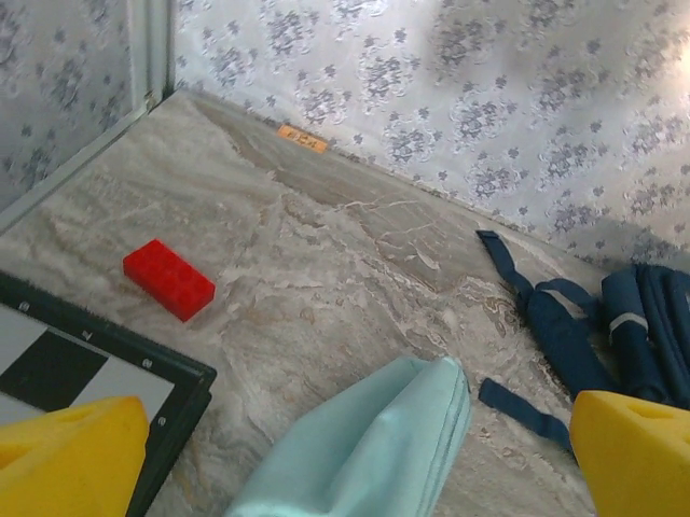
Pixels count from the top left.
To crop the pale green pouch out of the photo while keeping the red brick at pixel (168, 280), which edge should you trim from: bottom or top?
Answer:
bottom
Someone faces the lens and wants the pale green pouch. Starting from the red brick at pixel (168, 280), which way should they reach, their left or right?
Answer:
left
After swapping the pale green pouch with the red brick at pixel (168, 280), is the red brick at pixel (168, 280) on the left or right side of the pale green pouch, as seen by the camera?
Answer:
right
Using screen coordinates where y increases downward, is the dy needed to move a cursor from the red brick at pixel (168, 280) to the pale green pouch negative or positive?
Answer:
positive
